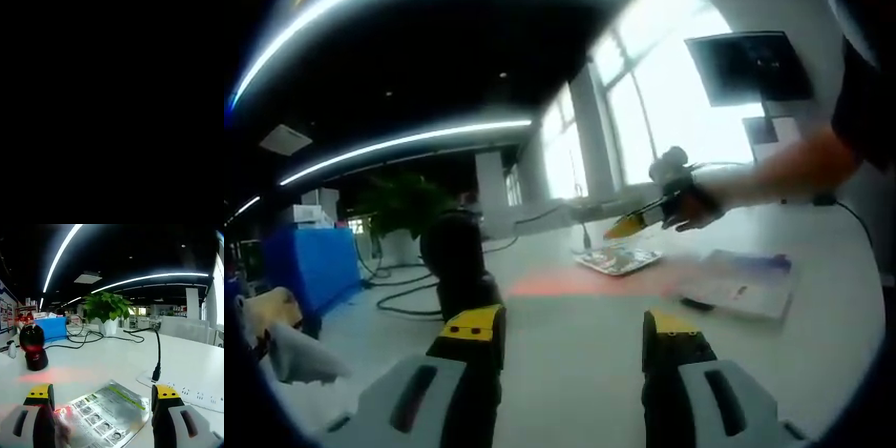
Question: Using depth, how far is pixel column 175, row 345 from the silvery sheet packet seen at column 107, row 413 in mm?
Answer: about 493 mm

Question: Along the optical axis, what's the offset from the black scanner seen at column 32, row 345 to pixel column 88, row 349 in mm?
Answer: about 215 mm

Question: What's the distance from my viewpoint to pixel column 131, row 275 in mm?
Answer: about 3396 mm

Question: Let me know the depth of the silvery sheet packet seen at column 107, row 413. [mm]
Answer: about 124 mm

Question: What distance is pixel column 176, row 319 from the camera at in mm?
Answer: about 705 mm

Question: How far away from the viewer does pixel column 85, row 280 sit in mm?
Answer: about 3573 mm

